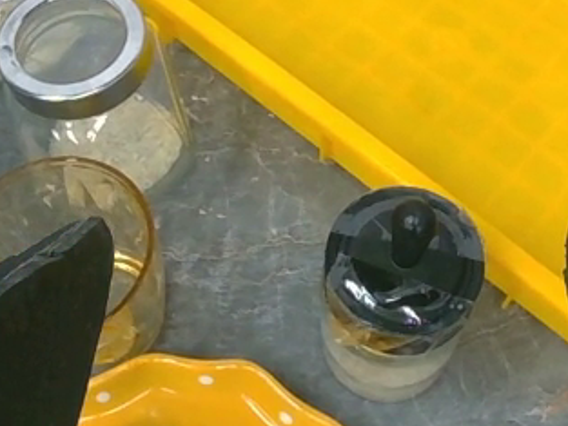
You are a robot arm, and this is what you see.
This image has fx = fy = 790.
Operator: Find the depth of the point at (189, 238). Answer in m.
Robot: Approx. 0.428 m
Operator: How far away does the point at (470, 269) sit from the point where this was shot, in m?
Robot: Approx. 0.296 m
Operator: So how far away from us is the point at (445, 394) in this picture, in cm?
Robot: Approx. 38.6 cm
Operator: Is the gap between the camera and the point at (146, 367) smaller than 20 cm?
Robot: No
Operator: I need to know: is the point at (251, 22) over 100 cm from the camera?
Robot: No
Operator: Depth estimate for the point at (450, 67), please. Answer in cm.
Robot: Approx. 46.3 cm
